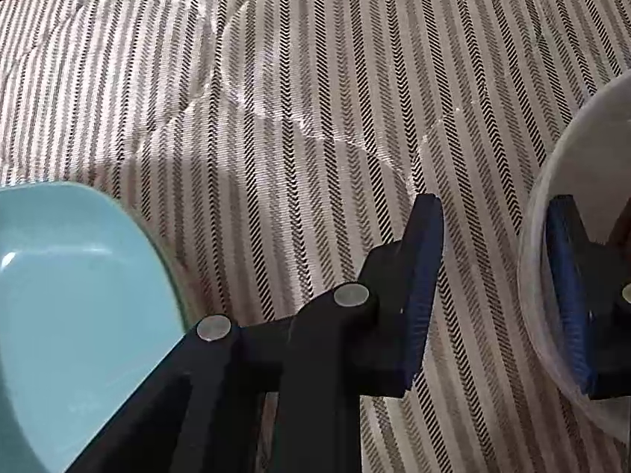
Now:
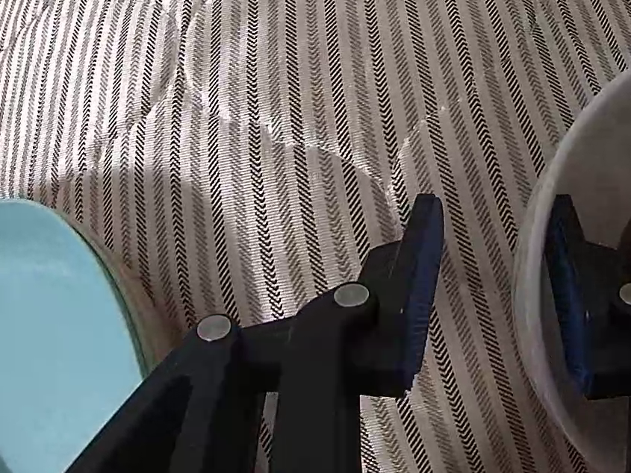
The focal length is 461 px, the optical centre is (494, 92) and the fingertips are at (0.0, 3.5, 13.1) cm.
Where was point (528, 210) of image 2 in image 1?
[530, 201]
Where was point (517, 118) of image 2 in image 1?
[524, 119]
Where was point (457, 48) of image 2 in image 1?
[471, 57]
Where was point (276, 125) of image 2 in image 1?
[307, 122]
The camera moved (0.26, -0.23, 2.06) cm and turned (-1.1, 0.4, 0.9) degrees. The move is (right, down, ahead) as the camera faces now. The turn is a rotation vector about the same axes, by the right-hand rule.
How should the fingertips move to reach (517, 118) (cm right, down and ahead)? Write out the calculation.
Same point in image 1: (524, 119)
Lens distortion: small
Corrected for the turn = (524, 119) rotated by (1.1, -0.4, -0.9) degrees = (521, 110)
Shift in y = 110 - 118 = -8 px, too small to triangulate
Depth by eye ≈ 16.5 cm
Right of the camera = (x - centre x) * depth / focal length = (517 - 494) * 16.5 / 461 = 0.8 cm
Down from the camera = (y - centre y) * depth / focal length = (118 - 92) * 16.5 / 461 = 0.9 cm
From the fingertips = (right, down, depth) - fingertips = (0.8, 0.9, 16.5) - (0.0, 3.5, 13.1) = (0.8, -2.6, 3.4) cm
Between the fingers? no
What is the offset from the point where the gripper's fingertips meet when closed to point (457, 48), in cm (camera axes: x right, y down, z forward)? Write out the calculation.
Same point in image 1: (471, 57)
Lens distortion: small
Corrected for the turn = (471, 57) rotated by (1.1, -0.4, -0.9) degrees = (467, 48)
Shift in x = 467 - 457 = 10 px
Pixels from centre = 467 - 494 = -27 px
Depth = (focal length * move right - pixels from centre * move ahead) / shift = (461 * 0.26 - (-27) * 2.06) / 10 = (119.86 - (-55.62)) / 10 = 175.48 / 10 = 17.5 cm
Right of the camera = (x - centre x) * depth / focal length = (457 - 494) * 17.5 / 461 = -1.4 cm
Down from the camera = (y - centre y) * depth / focal length = (48 - 92) * 17.5 / 461 = -1.7 cm
From the fingertips = (right, down, depth) - fingertips = (-1.4, -1.7, 17.5) - (0.0, 3.5, 13.1) = (-1.4, -5.2, 4.4) cm
Between the fingers? no
